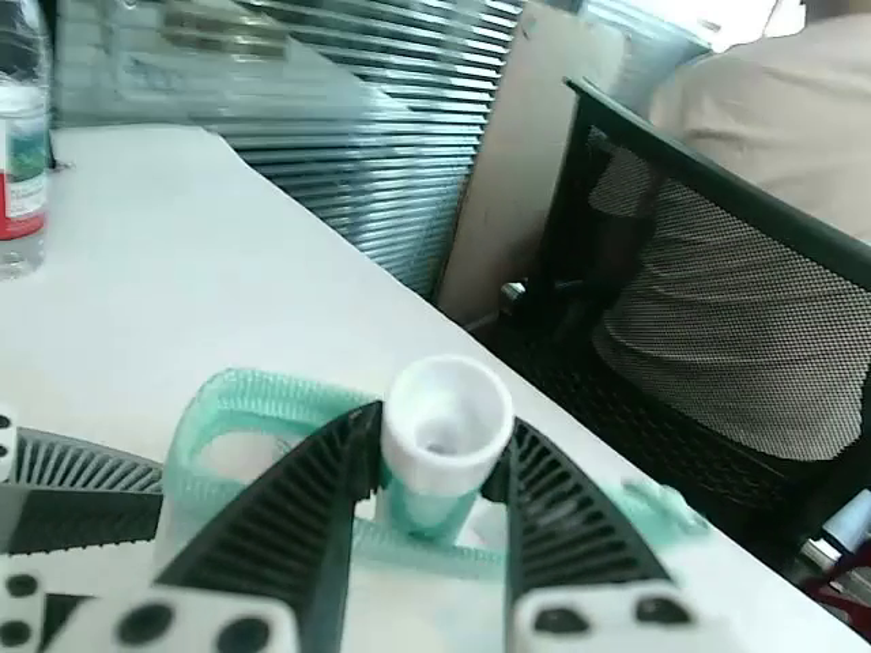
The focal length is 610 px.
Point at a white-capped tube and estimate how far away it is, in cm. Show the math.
Location: (447, 415)
Opposite edges: (383, 418), (490, 472)
Size in the image = sqrt((490 - 383)^2 + (472 - 418)^2) = 120 px
Real size ≈ 2.3 cm
Depth = focal length * real size / size in the image = 610 * 2.3 / 120 = 11.7 cm
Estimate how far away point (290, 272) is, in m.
0.457
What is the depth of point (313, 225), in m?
0.520
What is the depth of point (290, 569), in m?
0.085
